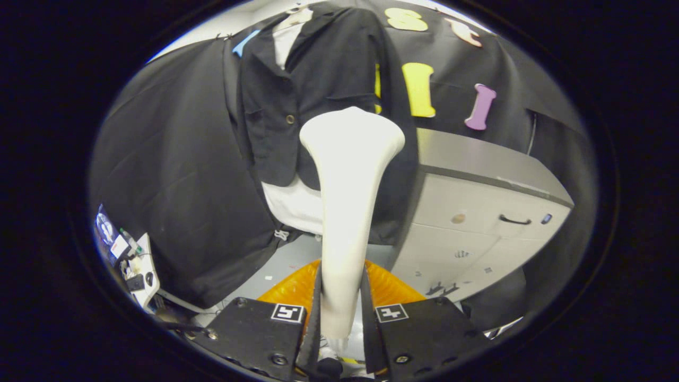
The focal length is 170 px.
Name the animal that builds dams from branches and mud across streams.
Beaver

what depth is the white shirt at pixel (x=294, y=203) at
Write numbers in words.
four hundred sixty-one millimetres

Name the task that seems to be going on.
Handling a white object near a hanging jacket

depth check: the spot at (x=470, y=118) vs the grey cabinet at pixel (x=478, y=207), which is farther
the spot at (x=470, y=118)

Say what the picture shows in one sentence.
A fisheye view of a gripper holding a smooth white object in front of a hanging black jacket, black cloth and a light-coloured cabinet.

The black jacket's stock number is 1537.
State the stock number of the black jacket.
1537

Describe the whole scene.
A gripper with orange parts and black-and-white square markers holds a long white object with a flared top. Beyond it, a black jacket over a white garment hangs against black cloth, with colourful letters to its upper right. A pale cabinet with a grey top stands on the right, and a small cluttered work surface is visible at the far left.

